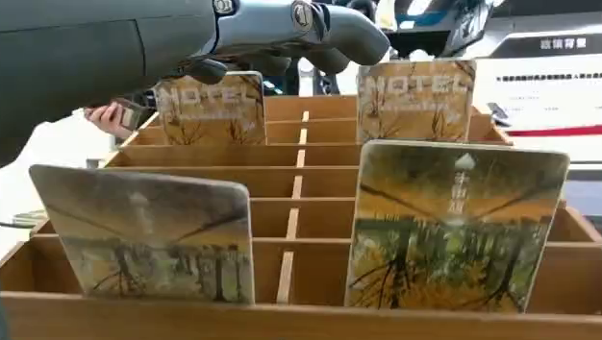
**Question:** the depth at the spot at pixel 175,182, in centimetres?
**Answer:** 9.6 centimetres or so.

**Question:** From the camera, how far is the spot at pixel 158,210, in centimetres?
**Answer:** Close to 10.2 centimetres.

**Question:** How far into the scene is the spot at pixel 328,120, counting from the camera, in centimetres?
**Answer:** Estimated at 23.1 centimetres.

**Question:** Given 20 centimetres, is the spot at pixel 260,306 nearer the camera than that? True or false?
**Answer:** True.

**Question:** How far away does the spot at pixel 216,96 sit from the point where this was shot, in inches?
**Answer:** Somewhere near 8.1 inches.

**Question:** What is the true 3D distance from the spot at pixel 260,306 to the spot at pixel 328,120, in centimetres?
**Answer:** About 13.4 centimetres, straight-line.

